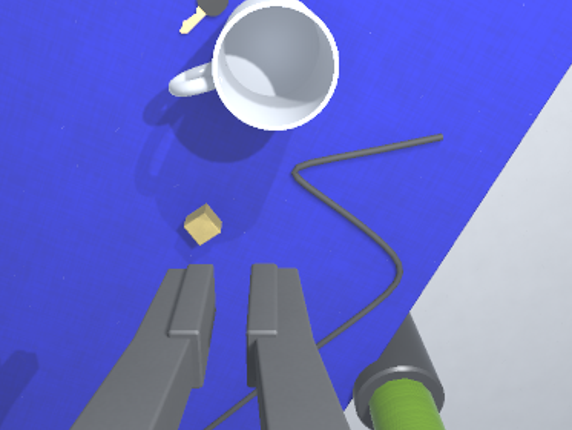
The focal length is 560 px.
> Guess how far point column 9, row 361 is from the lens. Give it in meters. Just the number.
0.545
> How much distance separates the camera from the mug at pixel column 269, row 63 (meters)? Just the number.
0.436
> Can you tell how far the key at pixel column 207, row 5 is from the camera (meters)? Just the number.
0.417
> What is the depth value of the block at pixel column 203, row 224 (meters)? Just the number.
0.470
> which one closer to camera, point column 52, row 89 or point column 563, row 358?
point column 52, row 89
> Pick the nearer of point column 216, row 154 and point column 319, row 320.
point column 216, row 154
